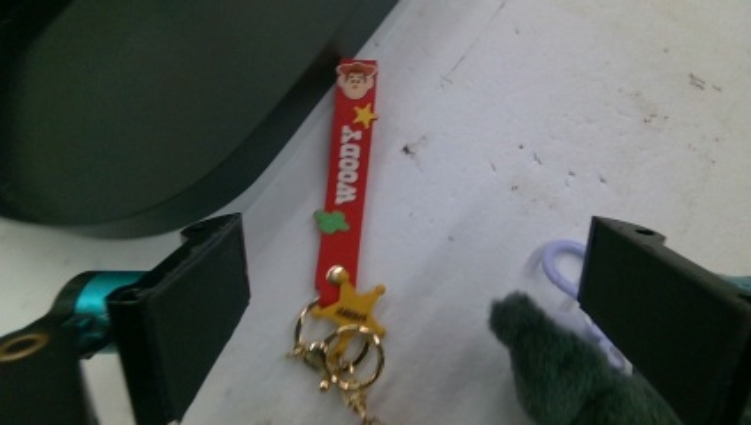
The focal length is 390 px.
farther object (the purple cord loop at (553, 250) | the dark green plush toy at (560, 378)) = purple cord loop
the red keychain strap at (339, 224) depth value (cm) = 15.8
